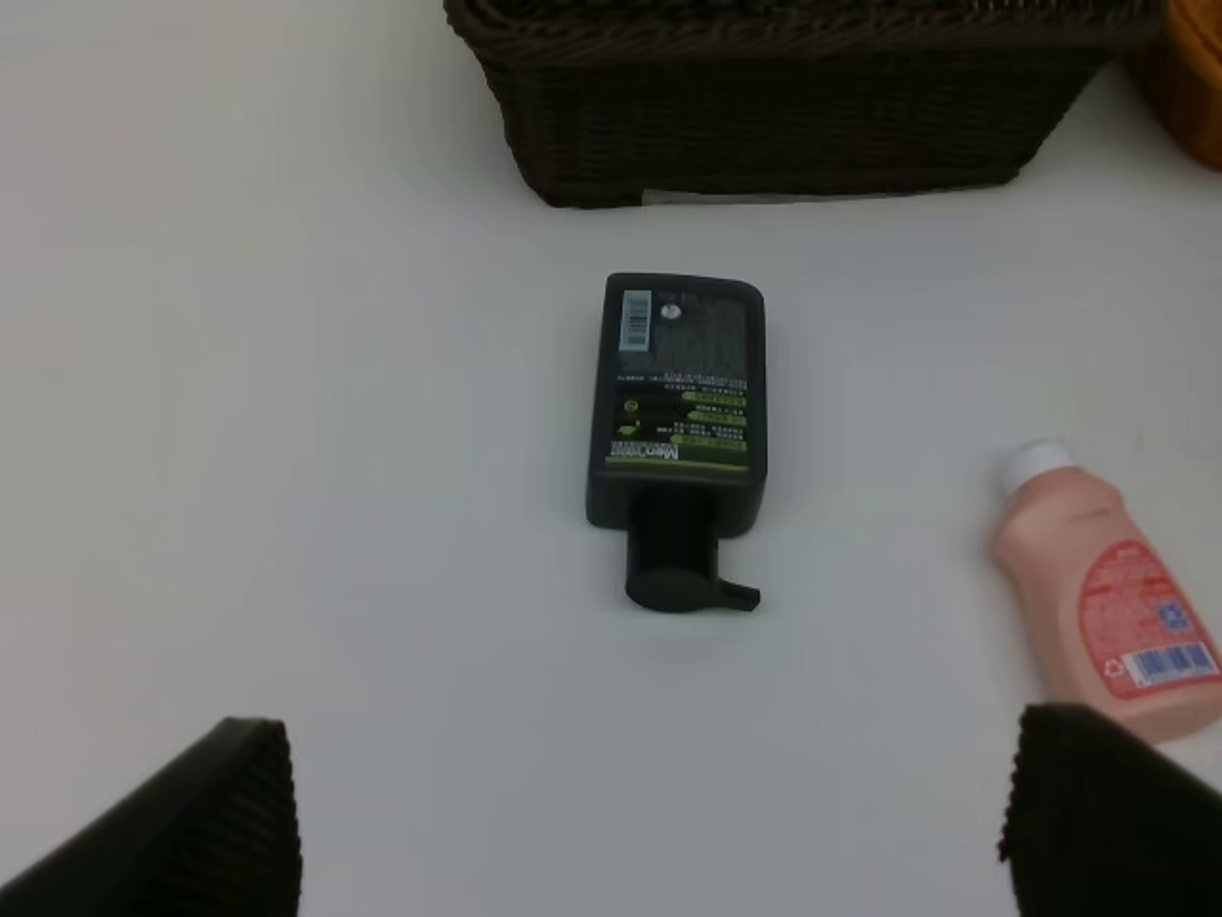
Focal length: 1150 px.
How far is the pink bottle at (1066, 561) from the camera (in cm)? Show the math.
True size ≈ 11.2 cm
Edges: (1008, 466), (1174, 736)
Apparent size = √((1174 - 1008)² + (736 - 466)²) = 317 px
Depth = focal length · true size / apparent size = 1150 · 11.2 / 317 = 40.6 cm
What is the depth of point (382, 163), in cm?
53.5
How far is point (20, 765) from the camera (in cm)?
36.7
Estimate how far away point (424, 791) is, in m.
0.370
